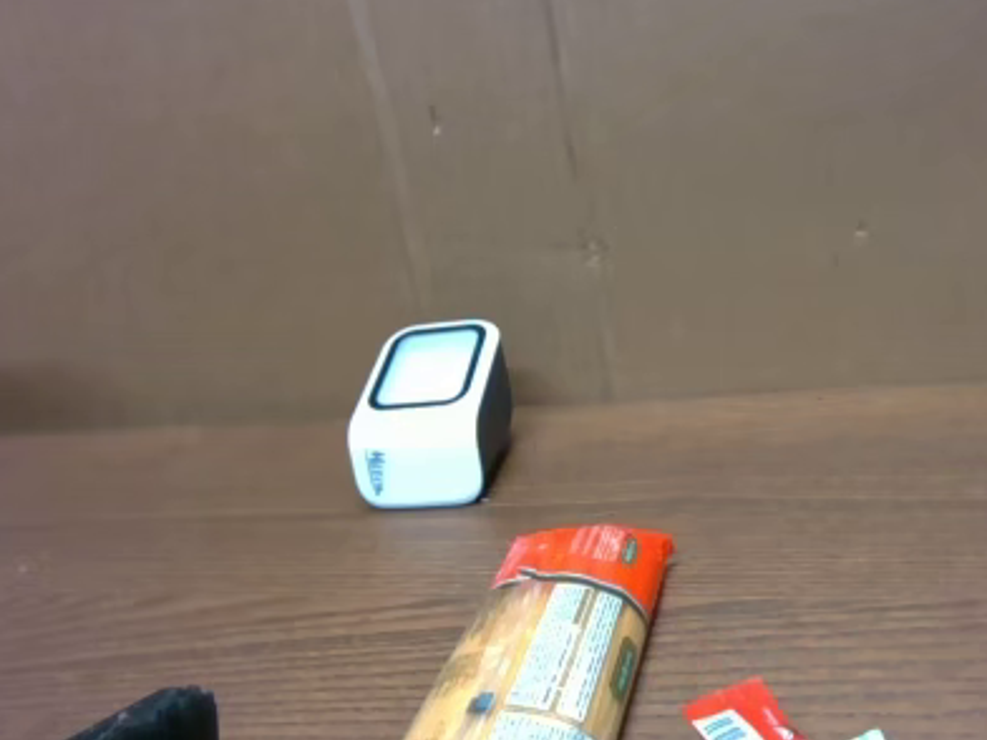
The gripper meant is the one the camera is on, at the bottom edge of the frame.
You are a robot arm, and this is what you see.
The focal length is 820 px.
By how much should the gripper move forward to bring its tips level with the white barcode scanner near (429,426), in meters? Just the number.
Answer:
0.400
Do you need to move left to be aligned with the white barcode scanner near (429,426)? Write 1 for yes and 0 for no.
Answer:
1
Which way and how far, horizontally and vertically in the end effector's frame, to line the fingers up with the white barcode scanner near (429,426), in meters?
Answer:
left 0.117, down 0.139
